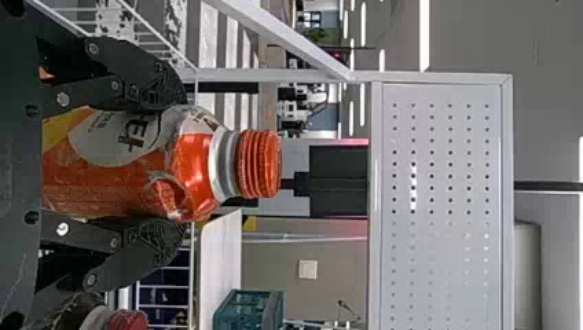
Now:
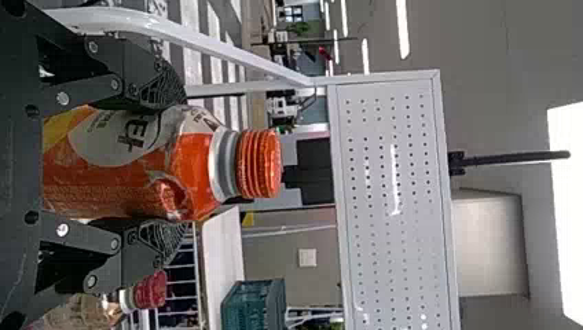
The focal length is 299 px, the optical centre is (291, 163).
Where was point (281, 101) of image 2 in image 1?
[292, 104]
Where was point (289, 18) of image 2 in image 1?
[307, 24]
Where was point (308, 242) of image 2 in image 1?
[310, 253]
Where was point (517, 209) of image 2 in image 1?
[535, 240]
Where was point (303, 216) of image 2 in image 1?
[308, 226]
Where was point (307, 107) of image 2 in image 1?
[317, 114]
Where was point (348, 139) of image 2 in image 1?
[392, 146]
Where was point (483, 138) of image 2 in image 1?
hidden
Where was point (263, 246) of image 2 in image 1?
[263, 254]
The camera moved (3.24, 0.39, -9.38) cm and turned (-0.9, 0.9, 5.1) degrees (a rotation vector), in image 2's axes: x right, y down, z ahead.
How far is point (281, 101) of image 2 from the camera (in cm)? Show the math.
Same point in image 1: (292, 104)
Lens distortion: small
Corrected for the turn = (292, 104) rotated by (0.9, -0.9, -5.1) degrees = (282, 99)
Disparity in y = 99 - 101 = -2 px, too small to triangulate
Depth: about 828.2 cm
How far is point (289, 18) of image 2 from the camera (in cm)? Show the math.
Same point in image 1: (307, 24)
Lens distortion: small
Corrected for the turn = (307, 24) rotated by (0.9, -0.9, -5.1) degrees = (290, 18)
Disparity in x = 290 - 289 = 1 px, too small to triangulate
Depth: about 760.8 cm
